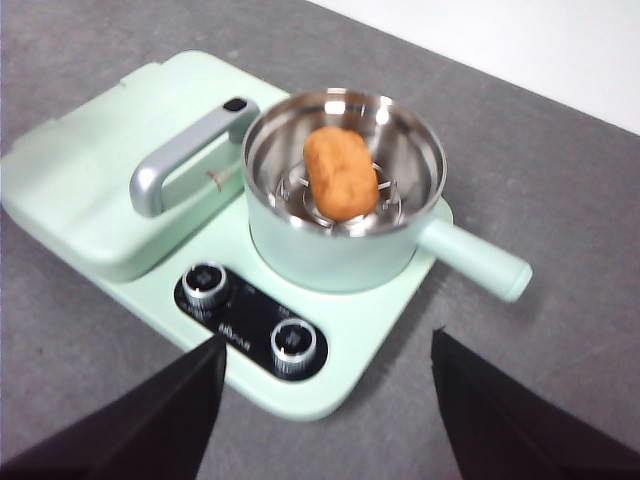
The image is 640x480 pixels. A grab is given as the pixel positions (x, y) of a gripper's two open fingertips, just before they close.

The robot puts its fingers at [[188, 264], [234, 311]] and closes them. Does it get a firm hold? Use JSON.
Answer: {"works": true}

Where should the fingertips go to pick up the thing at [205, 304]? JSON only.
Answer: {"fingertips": [[182, 268], [231, 314]]}

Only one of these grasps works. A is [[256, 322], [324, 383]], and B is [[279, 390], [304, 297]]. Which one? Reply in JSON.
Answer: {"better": "A", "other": "blocked"}

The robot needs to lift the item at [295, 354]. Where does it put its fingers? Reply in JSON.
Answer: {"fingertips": [[256, 347], [328, 350]]}

